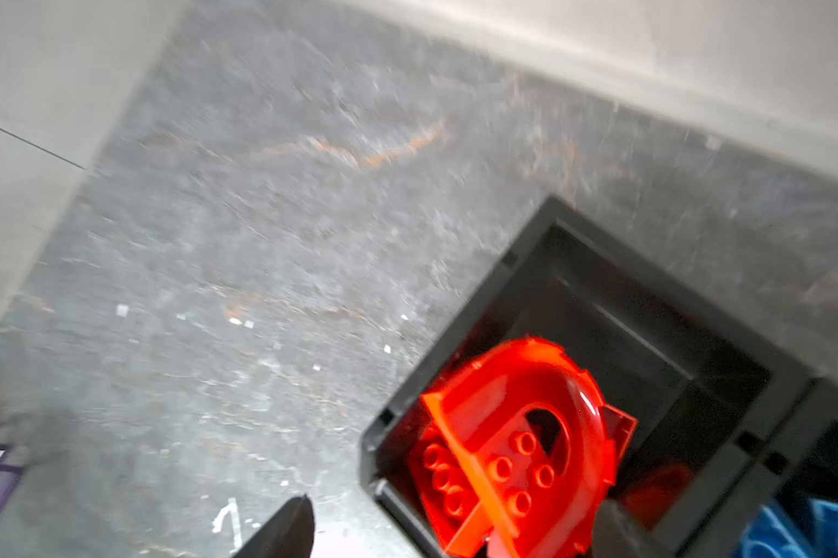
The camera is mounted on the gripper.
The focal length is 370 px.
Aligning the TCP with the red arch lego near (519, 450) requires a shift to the right.
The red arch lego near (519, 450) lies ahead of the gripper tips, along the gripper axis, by two inches.
